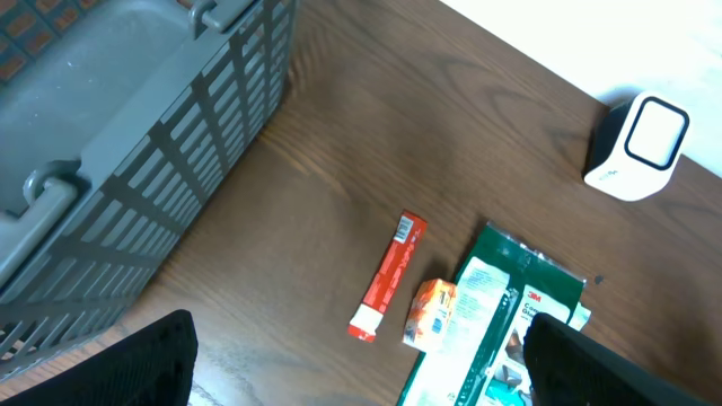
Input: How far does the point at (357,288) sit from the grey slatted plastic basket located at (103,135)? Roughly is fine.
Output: That's roughly 30 centimeters.
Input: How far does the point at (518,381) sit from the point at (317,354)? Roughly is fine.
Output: That's roughly 22 centimeters.
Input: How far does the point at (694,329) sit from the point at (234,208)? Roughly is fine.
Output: That's roughly 63 centimeters.
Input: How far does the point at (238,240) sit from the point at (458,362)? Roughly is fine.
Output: That's roughly 28 centimeters.
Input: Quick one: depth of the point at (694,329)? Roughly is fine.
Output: Depth: 49 centimeters.
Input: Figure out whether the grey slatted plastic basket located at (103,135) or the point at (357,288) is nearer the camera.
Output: The grey slatted plastic basket located at (103,135) sits closer.
